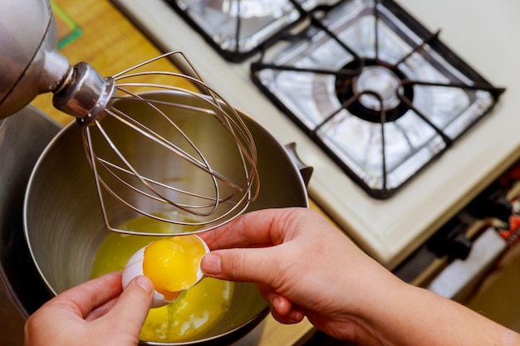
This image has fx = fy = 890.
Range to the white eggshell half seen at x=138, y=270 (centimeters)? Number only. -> 61.6
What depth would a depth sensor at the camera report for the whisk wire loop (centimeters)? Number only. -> 64.4
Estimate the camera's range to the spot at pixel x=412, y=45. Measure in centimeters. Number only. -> 79.4
